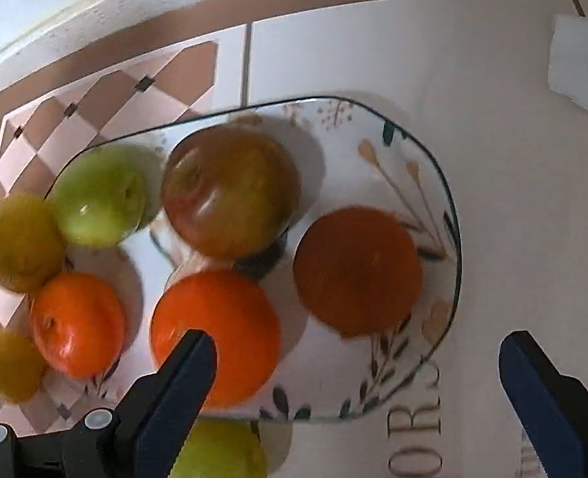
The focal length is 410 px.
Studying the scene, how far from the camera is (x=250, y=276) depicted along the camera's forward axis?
0.705 ft

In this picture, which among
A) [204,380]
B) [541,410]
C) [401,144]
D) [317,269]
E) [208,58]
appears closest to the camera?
[541,410]

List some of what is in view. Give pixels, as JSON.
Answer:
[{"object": "floral glass plate", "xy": [428, 173]}]

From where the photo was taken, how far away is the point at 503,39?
19.8 cm

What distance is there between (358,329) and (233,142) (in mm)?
92

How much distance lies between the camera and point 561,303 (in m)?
0.172

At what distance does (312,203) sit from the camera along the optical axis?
8.28 inches

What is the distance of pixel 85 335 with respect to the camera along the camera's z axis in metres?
0.198

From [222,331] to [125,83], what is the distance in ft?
0.715

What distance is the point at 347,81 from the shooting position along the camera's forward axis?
0.223 meters

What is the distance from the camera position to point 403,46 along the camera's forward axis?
216 mm

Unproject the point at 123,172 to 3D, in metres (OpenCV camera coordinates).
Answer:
(-0.096, -0.036, 0.210)

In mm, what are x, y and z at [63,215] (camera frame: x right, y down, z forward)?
(-133, -12, 205)

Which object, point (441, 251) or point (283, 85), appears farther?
point (283, 85)

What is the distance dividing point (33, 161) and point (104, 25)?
5.12 inches

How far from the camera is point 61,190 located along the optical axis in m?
0.204

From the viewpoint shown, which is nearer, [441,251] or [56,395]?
[441,251]

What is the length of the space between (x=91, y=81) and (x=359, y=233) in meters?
0.273
